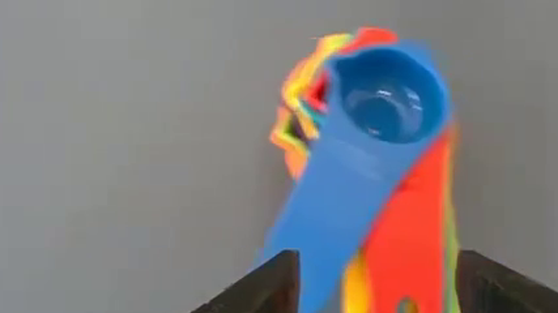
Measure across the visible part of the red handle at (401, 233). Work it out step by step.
Real size ~ 3.0 cm
Edges: (371, 232), (444, 235)
Apparent size = sqrt((444 - 371)**2 + (235 - 232)**2) = 73 px
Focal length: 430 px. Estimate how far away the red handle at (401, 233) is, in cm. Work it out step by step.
Distance = focal length * real size / apparent size = 430 * 3.0 / 73 = 17.7 cm
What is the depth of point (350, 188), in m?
0.163
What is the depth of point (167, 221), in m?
0.223
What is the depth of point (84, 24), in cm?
25.9
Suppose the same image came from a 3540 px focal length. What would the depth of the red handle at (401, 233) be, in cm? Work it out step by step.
Distance = focal length * real size / apparent size = 3540 * 3.0 / 73 = 145.5 cm
